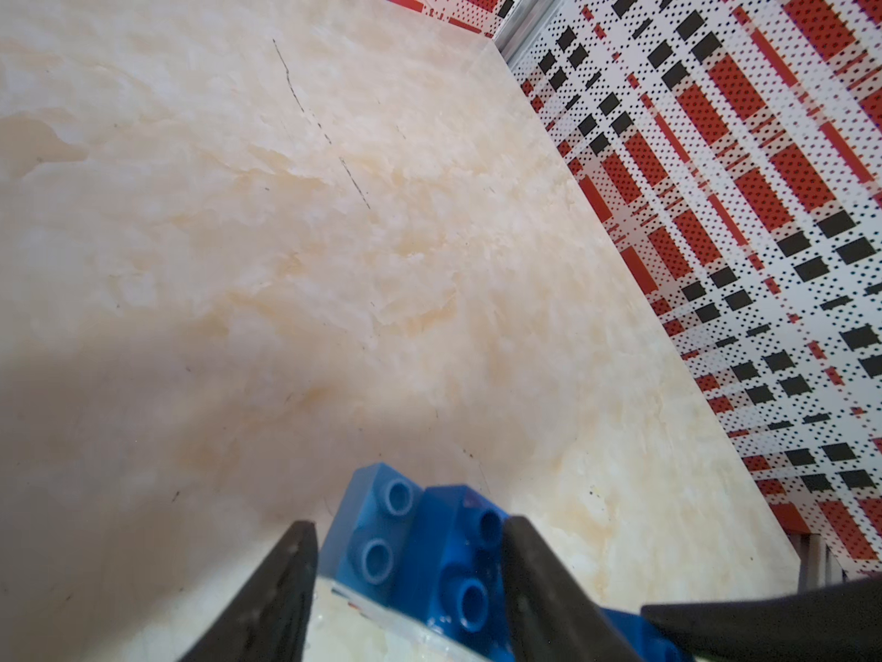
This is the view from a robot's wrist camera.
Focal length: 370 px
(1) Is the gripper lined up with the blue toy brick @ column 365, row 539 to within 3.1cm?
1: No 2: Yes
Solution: 2
